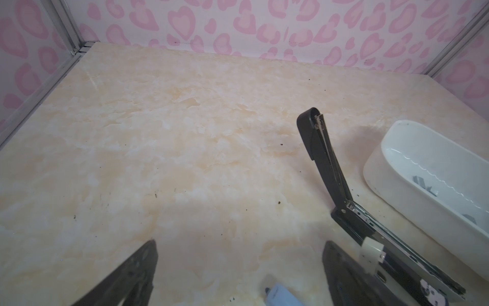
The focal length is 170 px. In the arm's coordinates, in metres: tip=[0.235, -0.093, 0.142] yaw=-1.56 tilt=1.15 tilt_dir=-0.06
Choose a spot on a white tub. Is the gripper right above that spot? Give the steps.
White tub: pixel (413, 152)
Spot straight below the gripper: (220, 277)
Error right in the image ≈ 0.374 m
Error up in the image ≈ 0.190 m
Image right, in the arm's axes = (cos(yaw), sin(yaw)) = (cos(-1.56), sin(-1.56)) = (0.011, -1.000)
Image up, in the arm's axes = (-sin(yaw), cos(yaw)) = (1.000, 0.011)
Move = error right * image right + error up * image up = 0.374 * (0.011, -1.000) + 0.190 * (1.000, 0.011) = (0.194, -0.372) m
New position = tip + move = (0.235, -0.093) + (0.194, -0.372) = (0.429, -0.465) m
Distance to move = sqrt(0.194^2 + (-0.372)^2) = 0.420 m
Lined up (within 0.02 m)? 0.420 >= 0.02, so no
